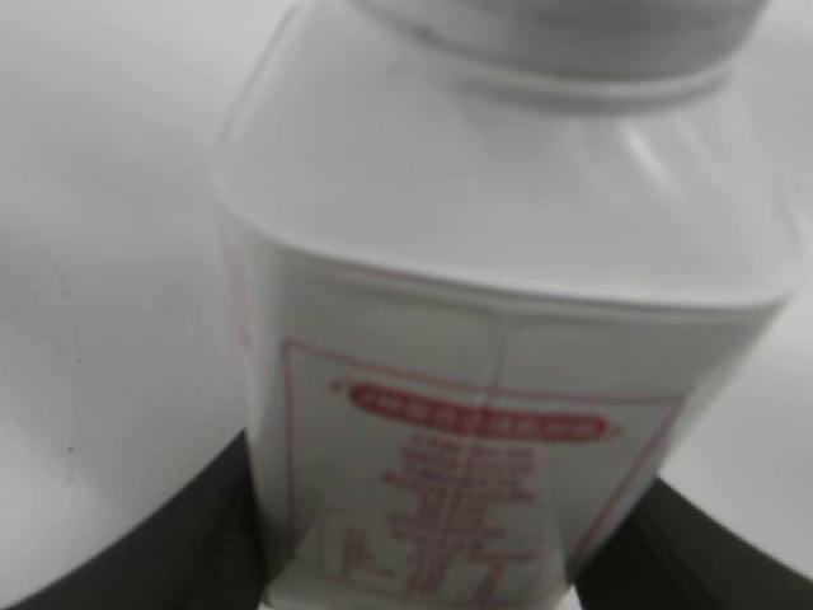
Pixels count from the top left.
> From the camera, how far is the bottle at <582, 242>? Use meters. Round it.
0.18 m
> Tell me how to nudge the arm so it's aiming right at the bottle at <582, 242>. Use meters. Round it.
0.05 m to the right / 0.02 m up
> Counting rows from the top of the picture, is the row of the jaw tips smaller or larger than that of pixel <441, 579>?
smaller
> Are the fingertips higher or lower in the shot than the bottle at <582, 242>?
lower
